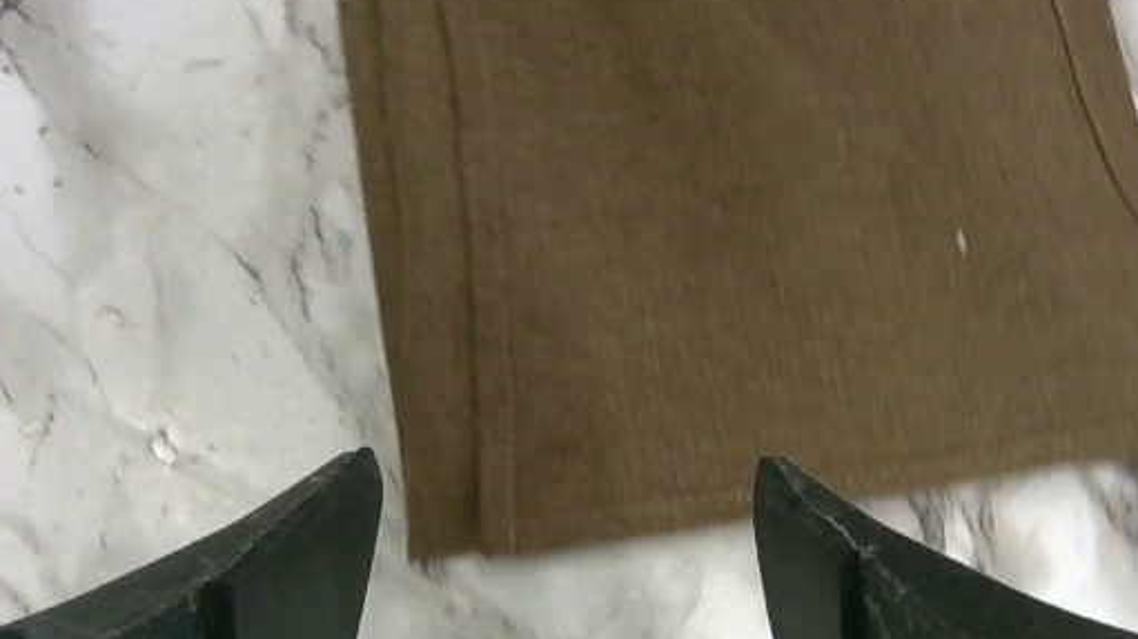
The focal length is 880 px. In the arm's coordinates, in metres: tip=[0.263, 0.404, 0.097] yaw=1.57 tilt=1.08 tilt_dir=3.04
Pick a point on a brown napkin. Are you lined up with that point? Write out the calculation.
Brown napkin: at (753, 159)
Where the gripper would land, going straight down: (523, 500)
Error right in the image ≈ 0.064 m
Error up in the image ≈ 0.094 m
Image right, in the arm's axes = (cos(yaw), sin(yaw)) = (cos(1.57), sin(1.57)) = (0.001, 1.000)
Image up, in the arm's axes = (-sin(yaw), cos(yaw)) = (-1.000, 0.001)
Move = error right · image right + error up · image up = 0.064 · (0.001, 1.000) + 0.094 · (-1.000, 0.001) = (-0.094, 0.064) m
Target = tip + move = (0.263, 0.404) + (-0.094, 0.064) = (0.169, 0.468) m
Length of the move = √((-0.094)² + 0.064²) = 0.114 m
Lined up (within 0.02 m)? 0.114 ≥ 0.02, so no
